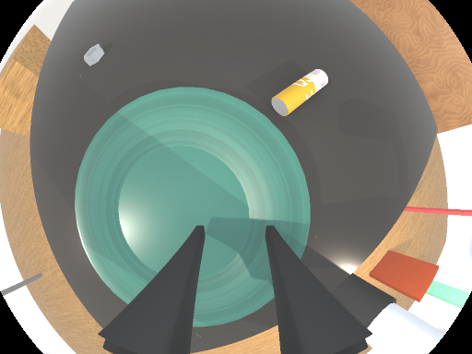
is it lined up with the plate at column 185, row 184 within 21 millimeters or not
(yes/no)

no

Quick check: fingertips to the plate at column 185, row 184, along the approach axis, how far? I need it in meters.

0.019 meters or so.

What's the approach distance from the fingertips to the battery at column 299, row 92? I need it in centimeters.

The battery at column 299, row 92 is 4.6 centimeters ahead.

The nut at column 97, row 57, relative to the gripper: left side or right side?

For the nut at column 97, row 57, it's left.

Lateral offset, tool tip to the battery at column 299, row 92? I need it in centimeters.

It's 5.1 centimeters right.

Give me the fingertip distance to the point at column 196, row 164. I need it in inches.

About 2.1 inches from the point at column 196, row 164.

